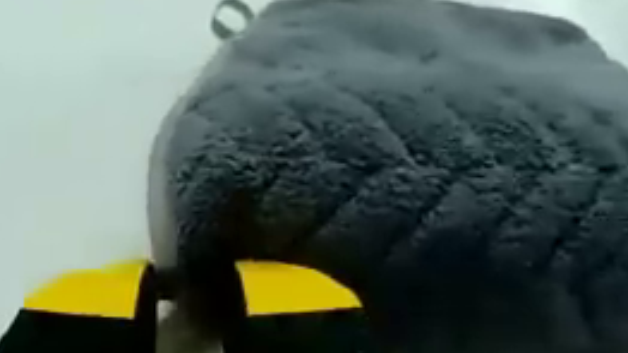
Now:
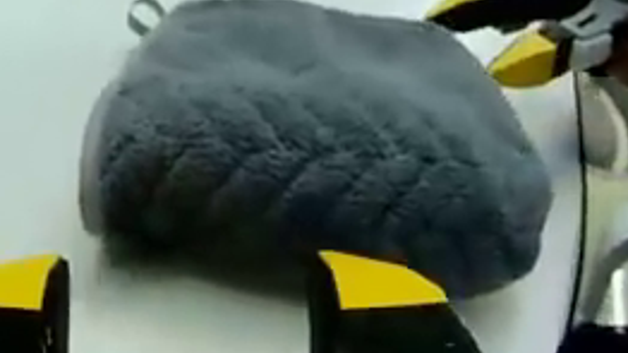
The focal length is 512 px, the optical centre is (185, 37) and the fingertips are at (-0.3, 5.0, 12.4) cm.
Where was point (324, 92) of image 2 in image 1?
[467, 85]
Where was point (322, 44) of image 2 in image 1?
[448, 34]
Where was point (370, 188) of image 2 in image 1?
[536, 215]
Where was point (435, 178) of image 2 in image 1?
[615, 195]
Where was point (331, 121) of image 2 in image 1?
[480, 122]
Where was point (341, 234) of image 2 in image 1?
[497, 278]
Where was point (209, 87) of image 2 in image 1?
[311, 87]
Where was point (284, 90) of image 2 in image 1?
[412, 84]
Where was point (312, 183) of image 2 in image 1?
[456, 213]
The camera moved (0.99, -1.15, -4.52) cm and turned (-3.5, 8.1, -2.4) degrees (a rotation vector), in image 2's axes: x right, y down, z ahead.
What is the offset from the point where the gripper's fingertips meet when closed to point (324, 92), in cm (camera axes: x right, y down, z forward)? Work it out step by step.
Match in image 1: (467, 85)
Lens distortion: too large to triangulate
Depth by eye ~ 17.9 cm
Right of the camera ~ 5.0 cm
Down from the camera ~ 2.0 cm
From the fingertips = (right, down, depth) - fingertips = (5.0, 2.0, 17.9) - (-0.3, 5.0, 12.4) = (5.3, -3.0, 5.5) cm
Between the fingers? no
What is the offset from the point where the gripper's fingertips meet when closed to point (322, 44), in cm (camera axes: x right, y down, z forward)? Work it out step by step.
Match in image 1: (448, 34)
Lens distortion: too large to triangulate
Depth by eye ~ 23.1 cm
Right of the camera = (x - centre x) * depth / focal length = (322 - 185) * 23.1 / 512 = 6.2 cm
Down from the camera = (y - centre y) * depth / focal length = (44 - 37) * 23.1 / 512 = 0.3 cm
From the fingertips = (right, down, depth) - fingertips = (6.2, 0.3, 23.1) - (-0.3, 5.0, 12.4) = (6.5, -4.7, 10.7) cm
Between the fingers? no
